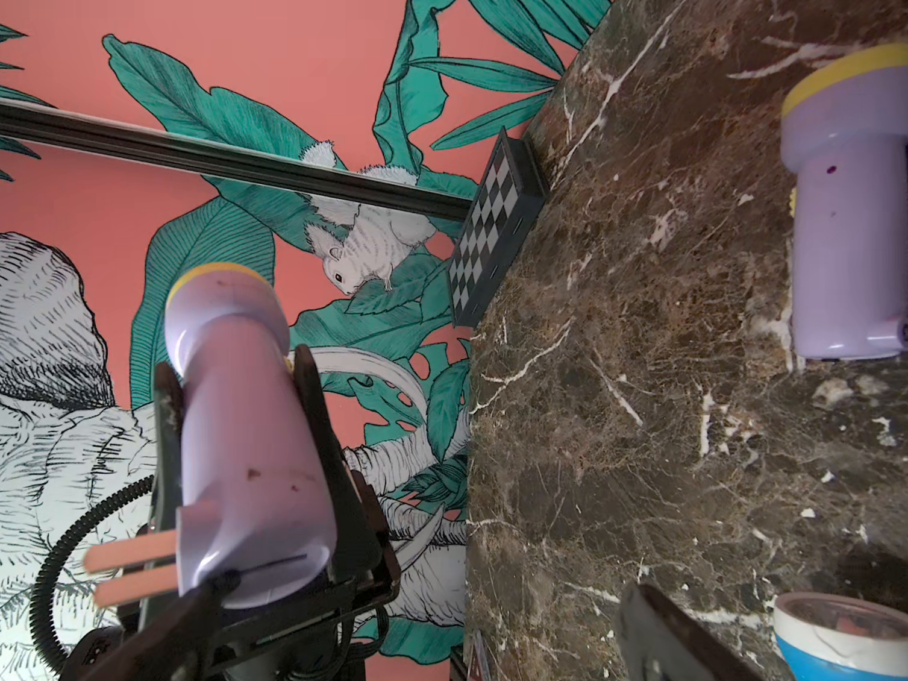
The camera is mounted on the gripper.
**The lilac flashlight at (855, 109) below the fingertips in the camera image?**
no

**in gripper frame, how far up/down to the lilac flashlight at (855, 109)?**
up by 0.104 m

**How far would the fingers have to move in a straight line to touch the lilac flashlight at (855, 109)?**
approx. 0.255 m

